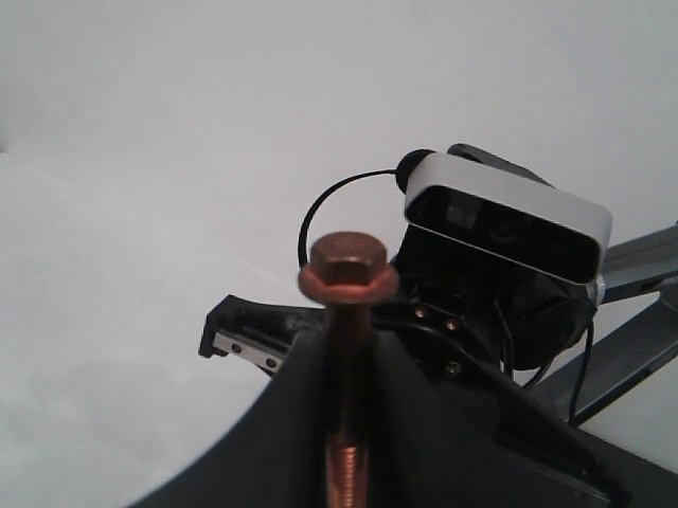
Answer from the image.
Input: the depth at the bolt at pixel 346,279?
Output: Estimated at 9 centimetres.
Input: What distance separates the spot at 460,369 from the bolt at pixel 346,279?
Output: Roughly 11 centimetres.
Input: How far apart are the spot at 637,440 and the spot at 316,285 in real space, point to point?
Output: ~87 centimetres
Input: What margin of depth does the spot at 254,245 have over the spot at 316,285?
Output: Estimated 67 centimetres.
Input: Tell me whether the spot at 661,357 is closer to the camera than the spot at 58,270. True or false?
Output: True.
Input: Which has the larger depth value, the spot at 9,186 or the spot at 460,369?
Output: The more distant is the spot at 9,186.
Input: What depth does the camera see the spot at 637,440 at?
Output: Roughly 78 centimetres from the viewpoint.
